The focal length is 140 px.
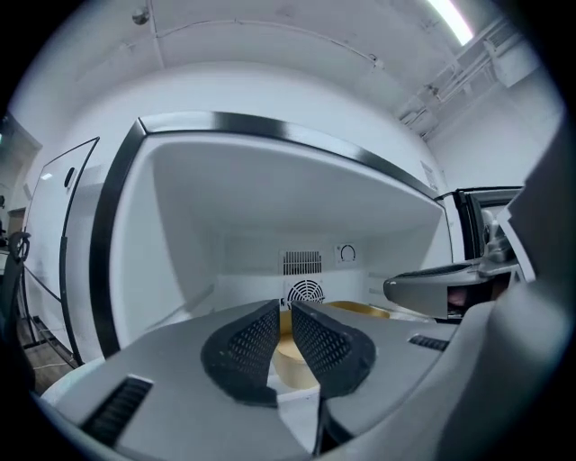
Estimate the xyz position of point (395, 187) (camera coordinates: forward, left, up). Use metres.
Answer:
(0.105, -0.101, 0.040)

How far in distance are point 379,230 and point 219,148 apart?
11.66 inches

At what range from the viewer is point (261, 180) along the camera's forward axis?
0.300 ft

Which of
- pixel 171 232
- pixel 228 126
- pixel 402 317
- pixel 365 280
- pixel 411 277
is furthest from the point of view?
pixel 365 280

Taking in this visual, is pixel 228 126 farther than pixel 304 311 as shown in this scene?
No

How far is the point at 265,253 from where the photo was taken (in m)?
0.265

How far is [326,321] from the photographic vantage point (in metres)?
0.068

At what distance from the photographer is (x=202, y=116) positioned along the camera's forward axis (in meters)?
0.060

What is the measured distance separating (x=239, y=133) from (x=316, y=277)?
285 mm

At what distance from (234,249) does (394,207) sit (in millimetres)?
265

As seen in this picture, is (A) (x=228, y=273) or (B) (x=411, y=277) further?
(A) (x=228, y=273)

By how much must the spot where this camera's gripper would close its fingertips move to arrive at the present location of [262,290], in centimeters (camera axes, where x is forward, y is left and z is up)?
(13.9, 5.8, -6.3)

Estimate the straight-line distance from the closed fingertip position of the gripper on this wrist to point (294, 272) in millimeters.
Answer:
168

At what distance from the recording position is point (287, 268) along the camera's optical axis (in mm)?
271

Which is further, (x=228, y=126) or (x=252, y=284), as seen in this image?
(x=252, y=284)

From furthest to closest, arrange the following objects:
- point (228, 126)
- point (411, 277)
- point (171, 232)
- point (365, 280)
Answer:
point (365, 280), point (411, 277), point (171, 232), point (228, 126)

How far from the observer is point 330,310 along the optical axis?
0.281ft

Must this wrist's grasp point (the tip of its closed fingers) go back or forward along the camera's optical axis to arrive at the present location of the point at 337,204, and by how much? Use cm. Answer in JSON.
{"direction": "forward", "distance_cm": 2.4}

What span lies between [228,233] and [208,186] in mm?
167

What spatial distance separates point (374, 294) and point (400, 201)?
260 millimetres

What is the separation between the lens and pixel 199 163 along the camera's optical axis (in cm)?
6.8

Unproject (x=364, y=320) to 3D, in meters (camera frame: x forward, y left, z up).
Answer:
(0.065, -0.046, -0.053)

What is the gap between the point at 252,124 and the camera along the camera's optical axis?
0.225 ft

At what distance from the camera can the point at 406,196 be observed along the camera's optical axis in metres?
0.117

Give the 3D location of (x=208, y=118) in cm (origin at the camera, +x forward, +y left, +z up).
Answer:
(6.1, 4.8, 6.8)

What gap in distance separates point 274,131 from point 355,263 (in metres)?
0.336

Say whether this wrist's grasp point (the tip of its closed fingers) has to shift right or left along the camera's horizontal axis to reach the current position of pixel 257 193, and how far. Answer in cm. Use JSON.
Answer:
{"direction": "left", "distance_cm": 3.3}
